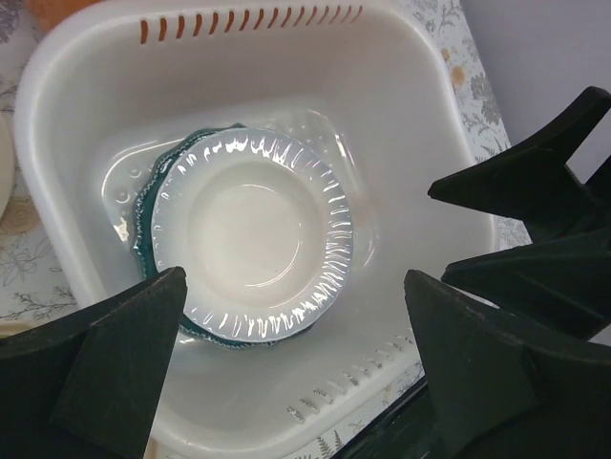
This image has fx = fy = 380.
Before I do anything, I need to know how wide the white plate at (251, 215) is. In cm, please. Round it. 18 cm.
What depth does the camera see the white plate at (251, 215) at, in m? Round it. 0.35 m.
